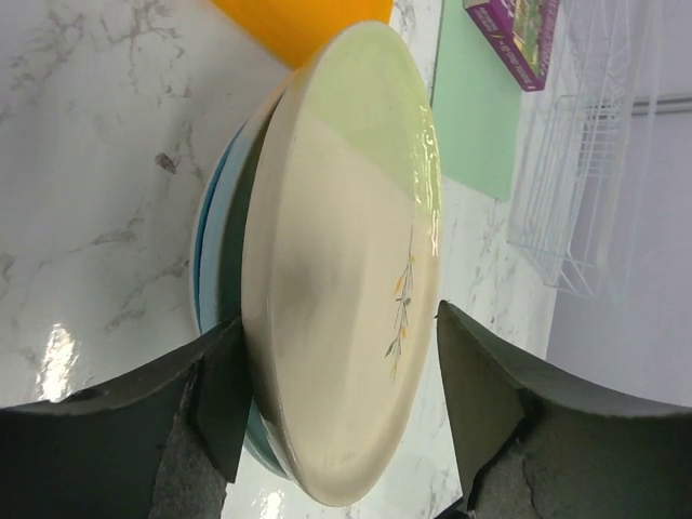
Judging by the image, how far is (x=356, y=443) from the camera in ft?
0.669

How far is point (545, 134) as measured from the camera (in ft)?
2.032

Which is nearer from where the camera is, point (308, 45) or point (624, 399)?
point (624, 399)

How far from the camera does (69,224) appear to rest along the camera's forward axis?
0.154 meters

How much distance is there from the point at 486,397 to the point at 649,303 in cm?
88.1

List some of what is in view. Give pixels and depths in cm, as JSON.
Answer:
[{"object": "leaf sprig", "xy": [404, 307], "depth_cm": 25.6}]

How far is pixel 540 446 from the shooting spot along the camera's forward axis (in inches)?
2.60

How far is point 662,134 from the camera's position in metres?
0.817

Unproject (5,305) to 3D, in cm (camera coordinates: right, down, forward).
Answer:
(-11.8, 1.5, 14.2)

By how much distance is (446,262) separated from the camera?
0.409 metres

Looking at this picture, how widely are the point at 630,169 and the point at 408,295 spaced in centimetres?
81.0

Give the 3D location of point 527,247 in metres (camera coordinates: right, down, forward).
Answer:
(0.251, -0.020, 0.607)

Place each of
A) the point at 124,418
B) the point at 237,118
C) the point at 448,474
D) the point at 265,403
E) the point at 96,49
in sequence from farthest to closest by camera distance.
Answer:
the point at 448,474 > the point at 237,118 > the point at 96,49 > the point at 265,403 > the point at 124,418

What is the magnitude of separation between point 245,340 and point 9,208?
9.4 cm

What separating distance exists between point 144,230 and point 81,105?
0.051 m

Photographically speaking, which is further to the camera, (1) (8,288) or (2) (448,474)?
(2) (448,474)

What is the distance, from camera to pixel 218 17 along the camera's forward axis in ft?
0.624

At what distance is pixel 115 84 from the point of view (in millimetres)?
160
